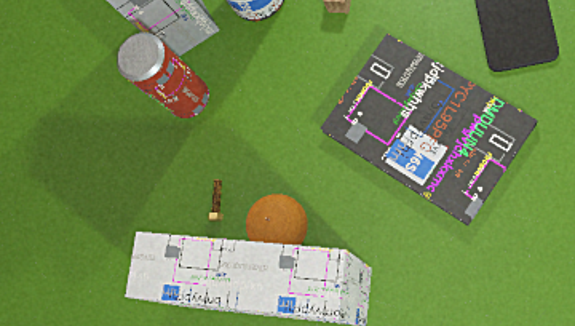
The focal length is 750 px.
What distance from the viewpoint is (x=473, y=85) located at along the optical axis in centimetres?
79.5

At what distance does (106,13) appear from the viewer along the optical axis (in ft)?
3.149

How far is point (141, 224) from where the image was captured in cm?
87.4

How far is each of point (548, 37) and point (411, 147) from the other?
0.630ft

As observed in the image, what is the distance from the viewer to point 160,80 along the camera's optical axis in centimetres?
78.4

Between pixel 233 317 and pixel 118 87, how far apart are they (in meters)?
0.319

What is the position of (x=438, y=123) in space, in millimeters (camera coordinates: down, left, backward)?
(-42, -163, -795)

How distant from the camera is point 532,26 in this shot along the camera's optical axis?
0.801 meters

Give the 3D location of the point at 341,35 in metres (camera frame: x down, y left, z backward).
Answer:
(-0.148, -0.063, -0.867)

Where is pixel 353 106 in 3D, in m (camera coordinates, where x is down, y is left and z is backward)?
(-0.063, -0.074, -0.826)

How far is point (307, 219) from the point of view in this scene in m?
0.823

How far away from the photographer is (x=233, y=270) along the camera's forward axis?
67.5cm

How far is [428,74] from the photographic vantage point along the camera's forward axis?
812 mm

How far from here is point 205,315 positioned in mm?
827
